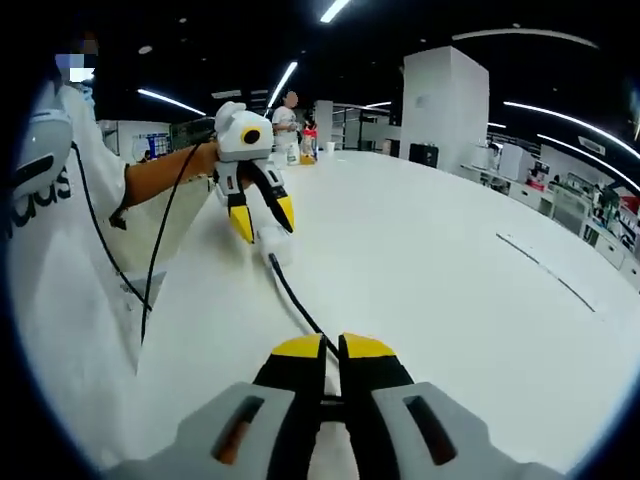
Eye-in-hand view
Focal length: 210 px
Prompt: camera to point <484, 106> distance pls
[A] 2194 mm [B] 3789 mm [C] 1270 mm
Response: [A]

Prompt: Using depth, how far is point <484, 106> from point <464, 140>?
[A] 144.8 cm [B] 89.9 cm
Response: [B]

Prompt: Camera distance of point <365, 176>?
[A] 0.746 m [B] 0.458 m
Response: [A]

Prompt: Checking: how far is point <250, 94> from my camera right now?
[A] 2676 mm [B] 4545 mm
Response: [B]

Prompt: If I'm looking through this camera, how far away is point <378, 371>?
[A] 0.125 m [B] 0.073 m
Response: [B]

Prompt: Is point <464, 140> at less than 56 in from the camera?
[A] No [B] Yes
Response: [A]

